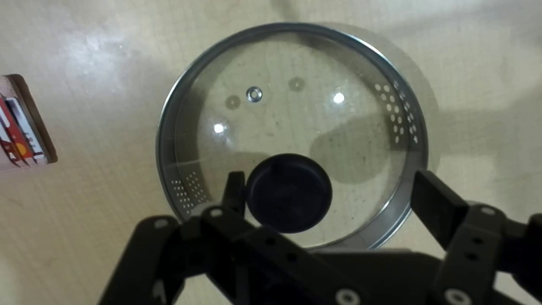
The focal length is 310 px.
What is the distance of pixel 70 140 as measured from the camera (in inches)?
10.91

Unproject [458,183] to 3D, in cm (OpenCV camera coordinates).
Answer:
(16.0, 2.6, 26.9)

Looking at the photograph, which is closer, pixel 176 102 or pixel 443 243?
pixel 443 243

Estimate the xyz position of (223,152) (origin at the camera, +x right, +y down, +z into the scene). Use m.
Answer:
(-0.043, -0.001, 0.270)

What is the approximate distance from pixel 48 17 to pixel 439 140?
32.8 cm

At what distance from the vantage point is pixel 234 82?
0.819ft

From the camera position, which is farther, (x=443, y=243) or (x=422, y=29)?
(x=422, y=29)

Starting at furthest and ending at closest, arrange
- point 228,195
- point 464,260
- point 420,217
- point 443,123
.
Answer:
point 443,123 > point 420,217 > point 228,195 > point 464,260

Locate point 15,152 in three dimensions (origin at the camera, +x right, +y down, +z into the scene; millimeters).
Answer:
(-225, -1, 271)

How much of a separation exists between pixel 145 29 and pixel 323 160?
0.18 m

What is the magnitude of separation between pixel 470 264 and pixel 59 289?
0.40 meters

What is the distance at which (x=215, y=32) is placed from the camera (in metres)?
0.24

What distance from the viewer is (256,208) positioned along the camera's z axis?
0.613 ft

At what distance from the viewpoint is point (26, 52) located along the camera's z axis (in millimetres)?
253

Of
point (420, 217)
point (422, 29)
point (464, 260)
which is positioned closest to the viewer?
point (464, 260)

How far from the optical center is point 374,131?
10.09 inches

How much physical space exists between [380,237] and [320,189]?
0.369 feet

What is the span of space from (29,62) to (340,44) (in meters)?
0.25

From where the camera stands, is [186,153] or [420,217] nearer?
[420,217]

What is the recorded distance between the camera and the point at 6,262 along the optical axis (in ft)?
1.08

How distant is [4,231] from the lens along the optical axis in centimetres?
31.6

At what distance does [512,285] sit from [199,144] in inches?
12.88

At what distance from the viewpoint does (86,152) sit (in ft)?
0.92
